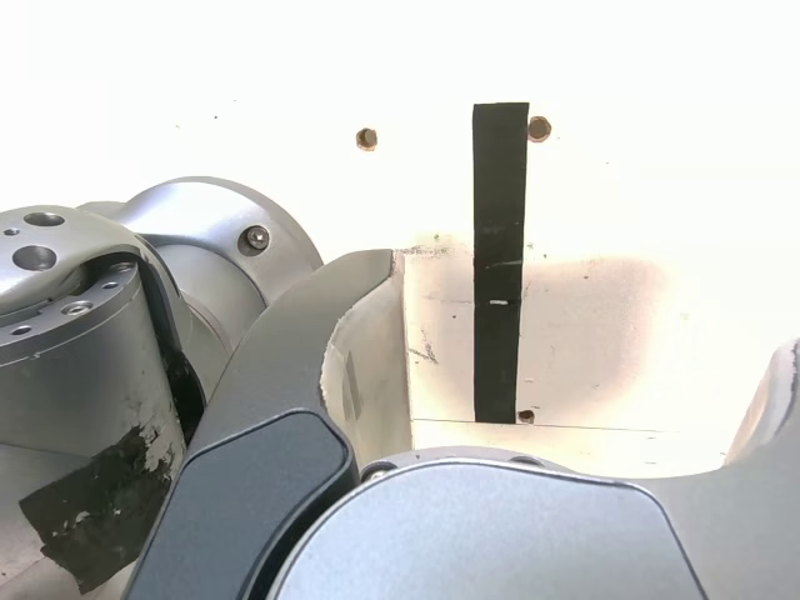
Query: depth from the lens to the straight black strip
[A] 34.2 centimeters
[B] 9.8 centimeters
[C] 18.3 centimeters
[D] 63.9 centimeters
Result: C
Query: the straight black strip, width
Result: 1.8 centimeters
